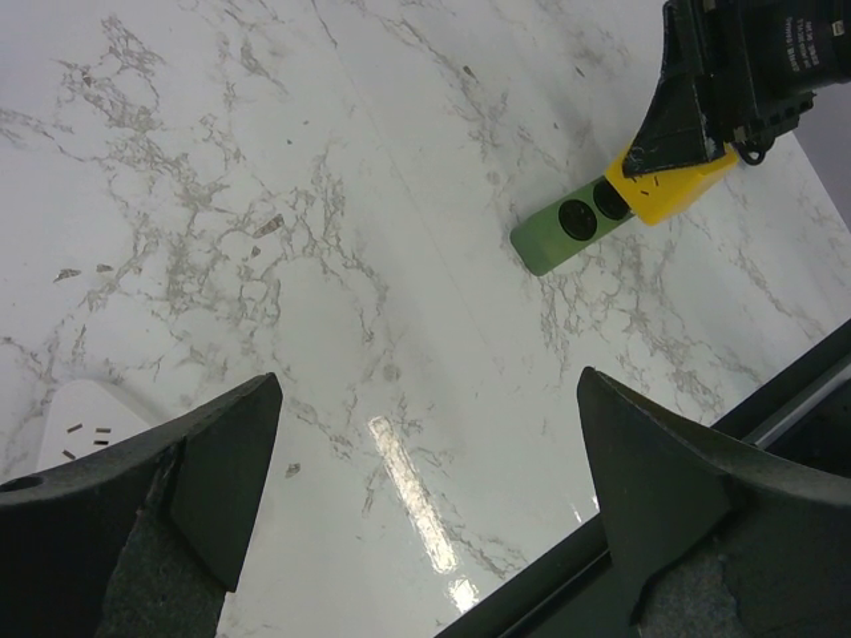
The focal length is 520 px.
Where should a text box go to avoid covering the green socket strip, left or right? Answer: Left
With the camera held level facing north, which way from centre lies the yellow plug, east or west? Answer: East
To move the yellow plug toward the frame edge it is already nearest, should the wrist yaw right or left? Answer: Left
Which side of the green socket strip would you tap to send it away from the middle of the picture, right or left? Answer: Left
